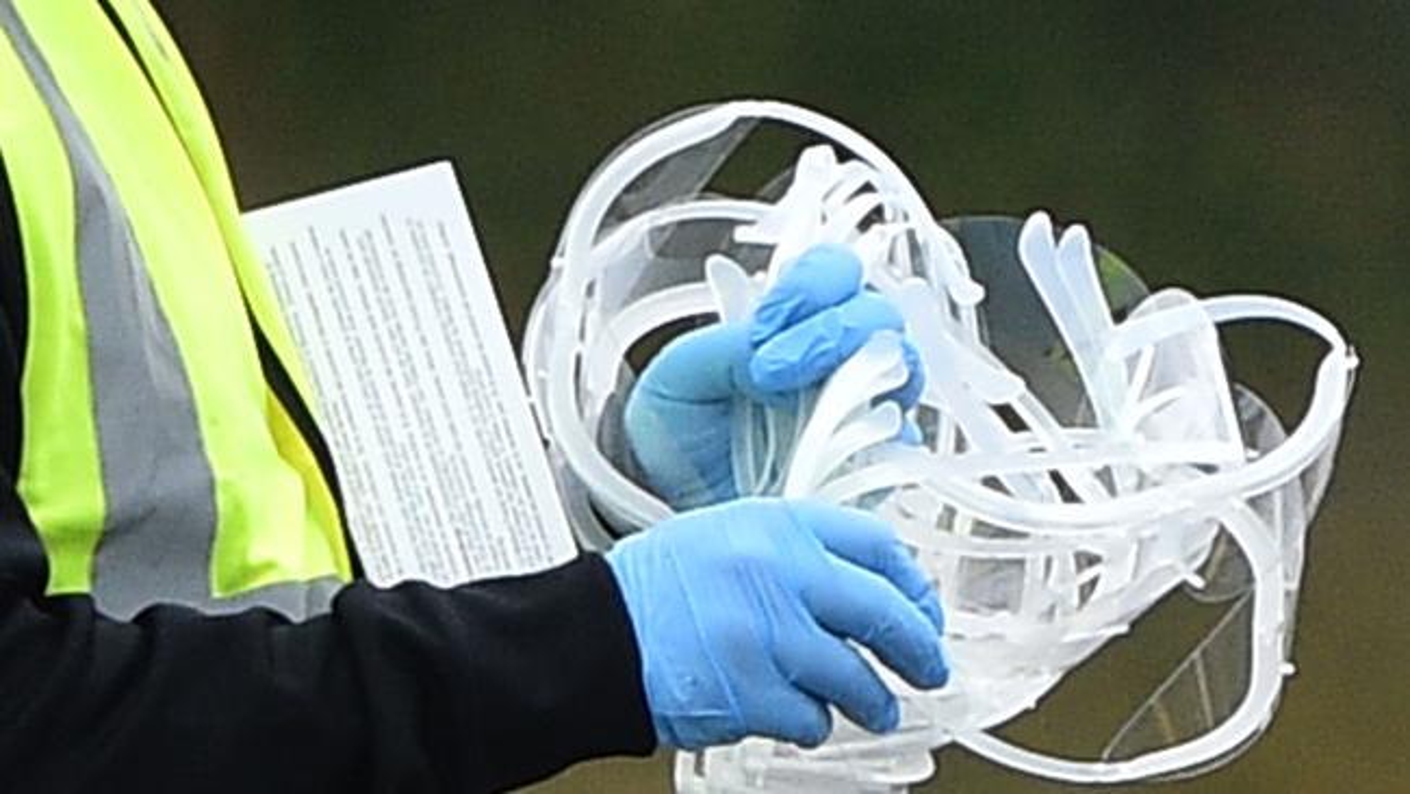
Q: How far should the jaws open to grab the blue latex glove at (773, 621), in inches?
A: 4.2 in
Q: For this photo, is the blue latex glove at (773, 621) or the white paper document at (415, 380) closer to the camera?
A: the blue latex glove
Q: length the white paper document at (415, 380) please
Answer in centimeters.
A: 22.0 cm
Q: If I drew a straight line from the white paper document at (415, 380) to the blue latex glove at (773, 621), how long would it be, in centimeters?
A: 37.8 cm
